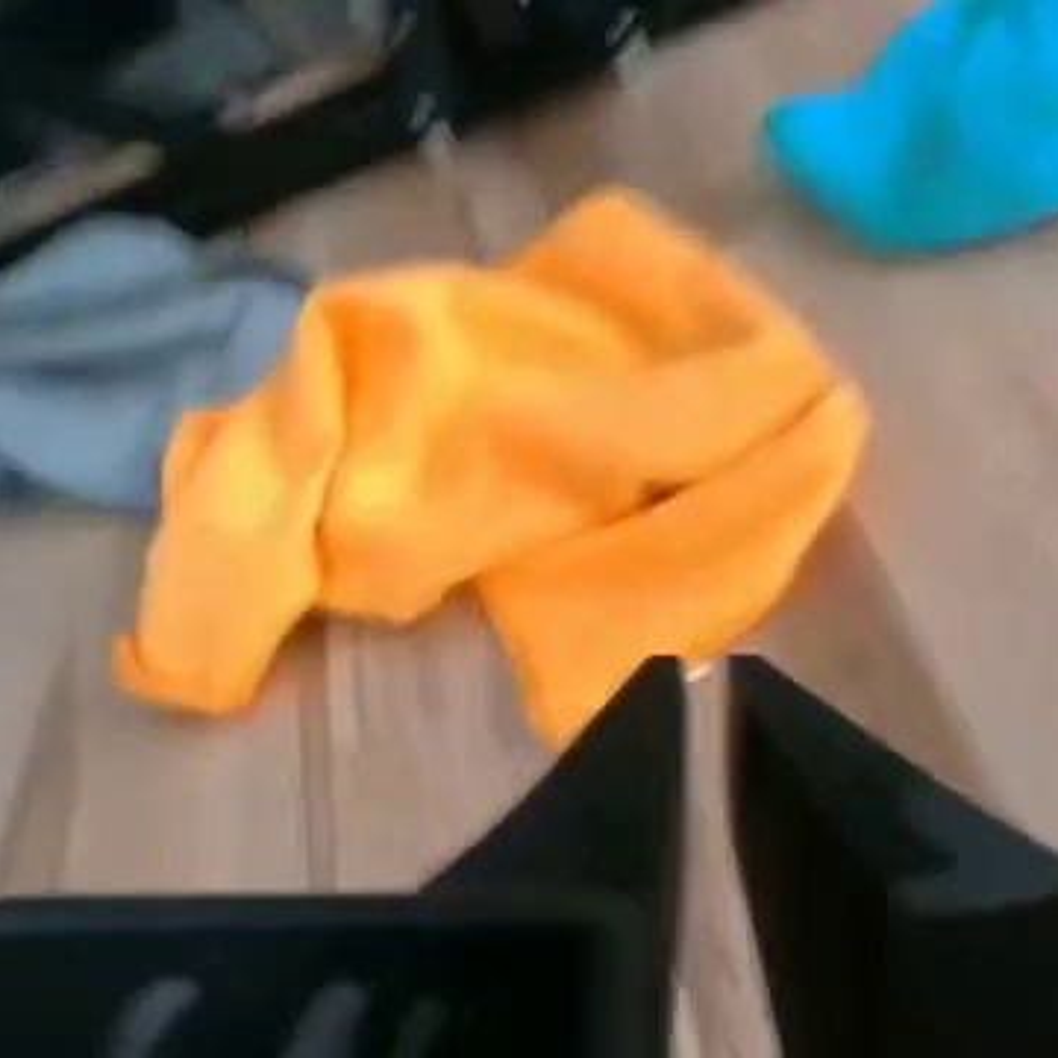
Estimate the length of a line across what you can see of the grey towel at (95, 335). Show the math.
Physical size ≈ 14.7 cm
Opposite edges: (27, 505), (143, 219)
Size in the image = √((143 - 27)² + (505 - 219)²) = 309 px
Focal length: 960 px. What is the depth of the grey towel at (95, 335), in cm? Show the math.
Distance = focal length × physical size / size in the image = 960 × 14.7 / 309 = 45.7 cm
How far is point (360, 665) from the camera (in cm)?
31.4
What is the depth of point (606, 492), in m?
0.294
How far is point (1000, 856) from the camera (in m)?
0.062
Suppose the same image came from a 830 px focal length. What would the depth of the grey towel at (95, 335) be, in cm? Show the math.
Distance = focal length × physical size / size in the image = 830 × 14.7 / 309 = 39.5 cm
